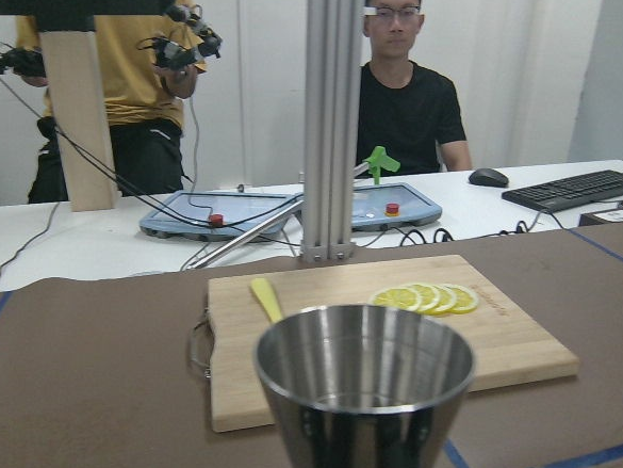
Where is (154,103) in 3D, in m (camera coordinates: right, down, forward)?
(-0.481, -0.399, 1.536)

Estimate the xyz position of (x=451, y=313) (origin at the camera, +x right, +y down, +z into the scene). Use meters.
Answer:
(0.147, 0.084, 0.520)

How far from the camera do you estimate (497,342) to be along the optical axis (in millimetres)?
471

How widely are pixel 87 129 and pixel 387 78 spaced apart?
0.927 m

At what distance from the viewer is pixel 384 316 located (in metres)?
0.133

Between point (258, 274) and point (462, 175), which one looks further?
point (462, 175)

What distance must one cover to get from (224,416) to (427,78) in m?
1.468

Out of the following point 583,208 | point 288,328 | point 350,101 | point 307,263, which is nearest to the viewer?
point 288,328

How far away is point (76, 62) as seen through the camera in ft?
3.506

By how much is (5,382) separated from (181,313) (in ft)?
0.578

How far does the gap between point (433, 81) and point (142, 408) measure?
1469 millimetres

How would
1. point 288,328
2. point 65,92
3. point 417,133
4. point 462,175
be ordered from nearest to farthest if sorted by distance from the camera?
point 288,328 → point 65,92 → point 462,175 → point 417,133

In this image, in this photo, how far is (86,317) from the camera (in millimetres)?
550

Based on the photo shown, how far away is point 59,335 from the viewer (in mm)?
517

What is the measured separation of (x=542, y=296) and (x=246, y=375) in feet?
1.218

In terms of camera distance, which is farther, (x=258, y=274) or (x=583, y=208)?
(x=583, y=208)

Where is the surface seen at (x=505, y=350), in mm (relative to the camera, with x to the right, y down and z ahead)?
(182, 109, 460)

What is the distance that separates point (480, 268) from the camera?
0.657 m

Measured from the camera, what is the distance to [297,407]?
0.302 ft

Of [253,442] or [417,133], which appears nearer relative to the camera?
[253,442]

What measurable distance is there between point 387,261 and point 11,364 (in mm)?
430

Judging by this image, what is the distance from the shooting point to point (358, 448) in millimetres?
93

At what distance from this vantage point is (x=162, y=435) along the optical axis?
38.8 centimetres
